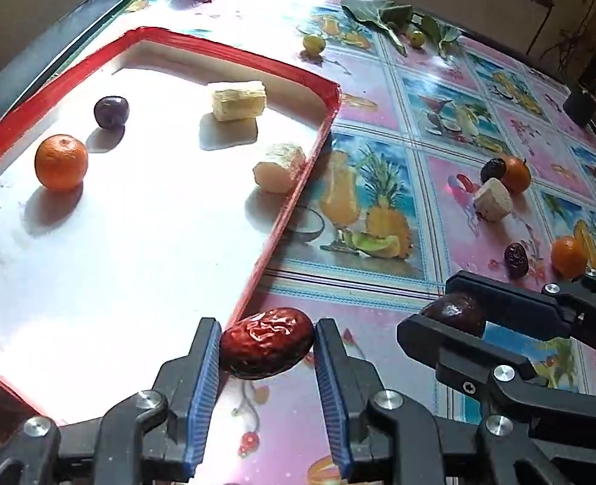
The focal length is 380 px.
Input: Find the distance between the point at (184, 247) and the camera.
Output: 0.200m from the camera.
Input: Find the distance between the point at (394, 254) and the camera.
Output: 0.234m from the camera.
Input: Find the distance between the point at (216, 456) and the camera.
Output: 0.147m from the camera.
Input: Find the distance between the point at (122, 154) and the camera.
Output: 0.226m from the camera.
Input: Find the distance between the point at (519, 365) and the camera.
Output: 0.103m from the camera.
